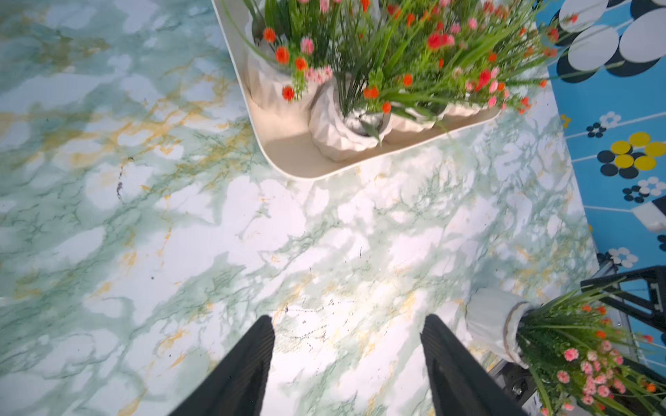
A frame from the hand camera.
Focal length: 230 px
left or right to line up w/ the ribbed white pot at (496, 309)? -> right
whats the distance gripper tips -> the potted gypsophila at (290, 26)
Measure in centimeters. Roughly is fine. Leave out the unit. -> 21
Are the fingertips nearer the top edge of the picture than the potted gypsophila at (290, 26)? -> no
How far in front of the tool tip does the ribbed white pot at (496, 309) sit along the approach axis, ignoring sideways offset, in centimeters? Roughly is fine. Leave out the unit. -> 19
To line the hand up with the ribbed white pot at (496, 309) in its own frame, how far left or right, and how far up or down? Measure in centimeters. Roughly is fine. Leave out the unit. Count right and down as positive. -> 24, 23
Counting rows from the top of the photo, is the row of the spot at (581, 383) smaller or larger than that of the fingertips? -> larger
